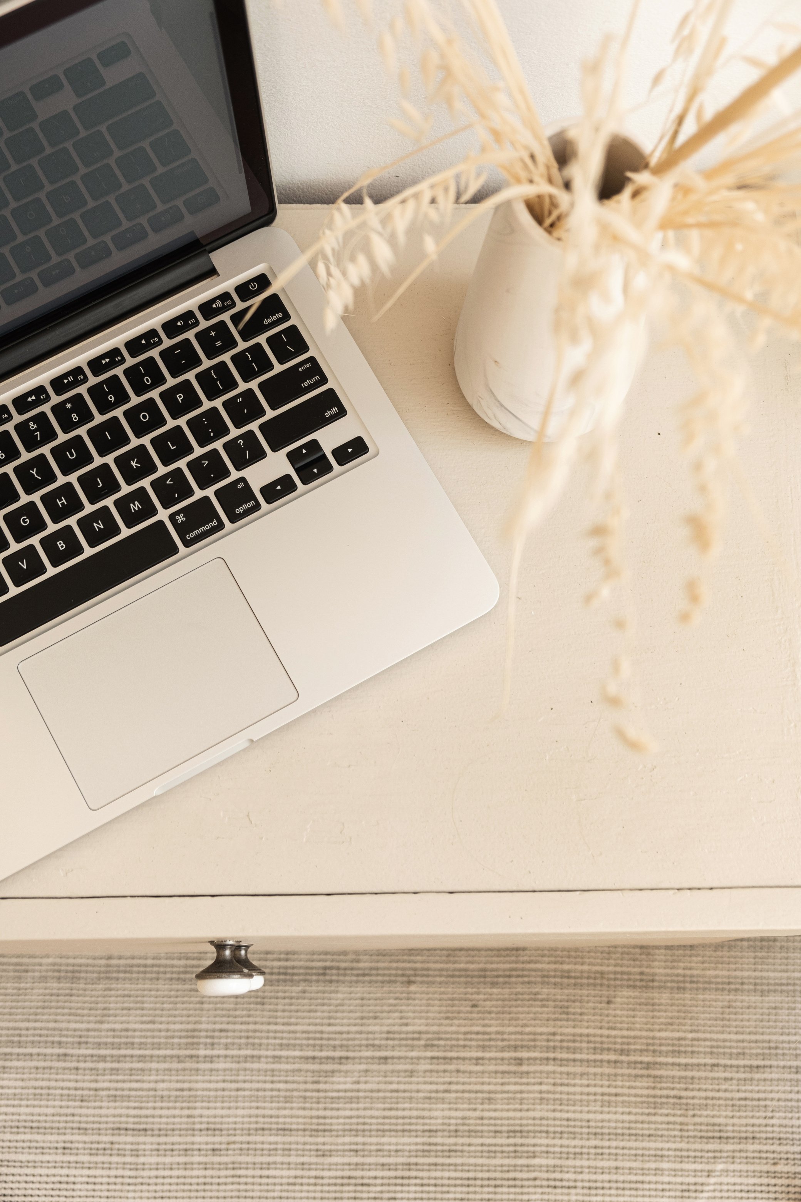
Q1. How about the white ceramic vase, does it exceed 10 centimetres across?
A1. no

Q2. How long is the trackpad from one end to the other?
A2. 10.9 centimetres

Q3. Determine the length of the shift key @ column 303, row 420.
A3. 4.1 centimetres

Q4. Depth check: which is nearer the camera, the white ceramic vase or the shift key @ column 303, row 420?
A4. the white ceramic vase

